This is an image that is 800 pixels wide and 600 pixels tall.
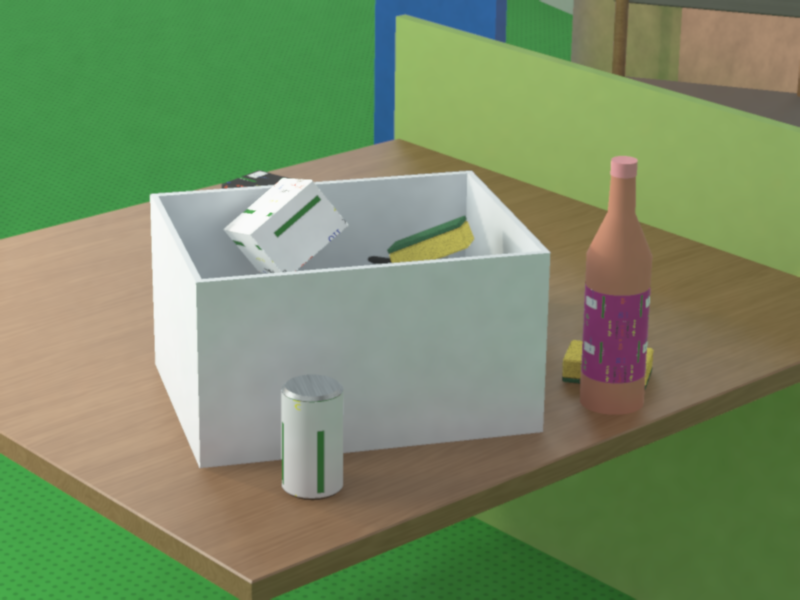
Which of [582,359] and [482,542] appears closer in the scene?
[582,359]

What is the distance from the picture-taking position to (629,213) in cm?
249.2

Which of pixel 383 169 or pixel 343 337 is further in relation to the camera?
pixel 383 169

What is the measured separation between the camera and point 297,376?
2345 mm

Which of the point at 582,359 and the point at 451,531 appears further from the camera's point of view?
the point at 451,531

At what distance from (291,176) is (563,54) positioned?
3151 mm

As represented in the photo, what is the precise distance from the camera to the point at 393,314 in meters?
2.41

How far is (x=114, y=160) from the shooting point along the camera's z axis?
213.07 inches

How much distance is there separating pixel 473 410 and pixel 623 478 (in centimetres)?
92.3

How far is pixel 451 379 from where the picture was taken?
96.65 inches

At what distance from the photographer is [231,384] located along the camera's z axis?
2385 millimetres

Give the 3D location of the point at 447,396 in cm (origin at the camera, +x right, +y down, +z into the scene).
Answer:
(5.4, 10.9, 246.1)

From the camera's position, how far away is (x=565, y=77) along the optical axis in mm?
3238

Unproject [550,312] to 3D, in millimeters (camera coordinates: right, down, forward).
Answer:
(197, 16, 2856)

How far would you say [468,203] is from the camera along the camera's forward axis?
2.70 m

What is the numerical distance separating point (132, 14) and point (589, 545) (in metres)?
3.75

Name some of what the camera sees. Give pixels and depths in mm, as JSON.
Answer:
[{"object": "bottle", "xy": [616, 302], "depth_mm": 2506}, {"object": "can", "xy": [312, 437], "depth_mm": 2310}]

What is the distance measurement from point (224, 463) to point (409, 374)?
22.8 cm
